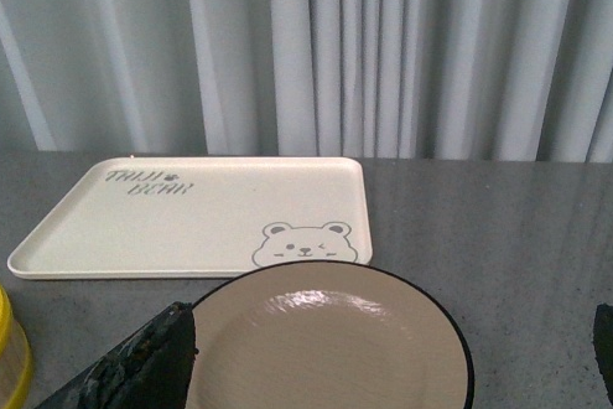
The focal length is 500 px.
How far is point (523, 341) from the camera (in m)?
0.42
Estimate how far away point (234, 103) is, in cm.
72.2
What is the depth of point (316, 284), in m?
0.44
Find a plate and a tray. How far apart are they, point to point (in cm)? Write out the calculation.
Plate: pixel (320, 381), depth ≈ 37.0 cm
Tray: pixel (196, 221), depth ≈ 59.1 cm
Offset across the image ≈ 19.6 cm
Depth offset = 59.1 - 37.0 = 22.1 cm
Straight-line distance = √(offset across the image² + depth offset²) = √(19.6² + 22.1²) = 29.5 cm
